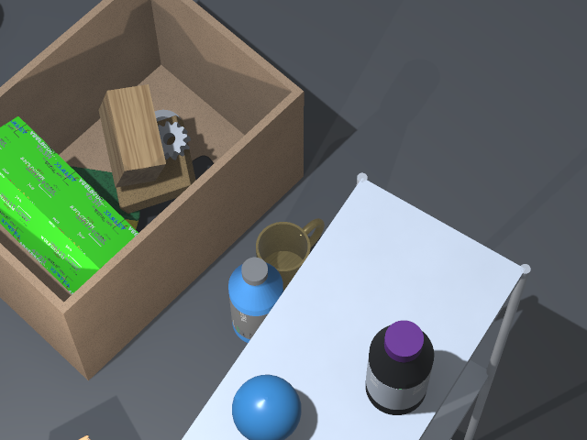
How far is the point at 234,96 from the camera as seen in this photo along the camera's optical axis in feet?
6.397

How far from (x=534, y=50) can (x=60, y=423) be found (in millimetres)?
792

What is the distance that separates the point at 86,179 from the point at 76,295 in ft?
0.922

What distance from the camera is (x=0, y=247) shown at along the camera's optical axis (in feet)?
5.635

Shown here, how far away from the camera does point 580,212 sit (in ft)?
6.484

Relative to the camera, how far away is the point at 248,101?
6.318 ft

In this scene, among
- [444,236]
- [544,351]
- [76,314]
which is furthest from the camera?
[544,351]

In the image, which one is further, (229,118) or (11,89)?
(229,118)

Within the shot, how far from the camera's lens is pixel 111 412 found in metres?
1.866

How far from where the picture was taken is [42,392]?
187.7cm

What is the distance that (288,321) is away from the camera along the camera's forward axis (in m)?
1.328

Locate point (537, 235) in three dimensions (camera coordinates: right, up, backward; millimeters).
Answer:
(307, -19, -1963)

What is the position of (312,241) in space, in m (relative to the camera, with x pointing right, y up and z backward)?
(0.023, -0.027, -1.931)

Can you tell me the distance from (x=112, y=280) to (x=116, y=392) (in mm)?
206

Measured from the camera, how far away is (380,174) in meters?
2.000

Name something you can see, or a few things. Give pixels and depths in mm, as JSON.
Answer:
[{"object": "bottle", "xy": [252, 295], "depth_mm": 1788}, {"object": "block", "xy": [131, 136], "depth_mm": 1816}]

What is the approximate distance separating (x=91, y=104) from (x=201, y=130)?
0.482ft

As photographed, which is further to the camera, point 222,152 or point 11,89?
point 222,152
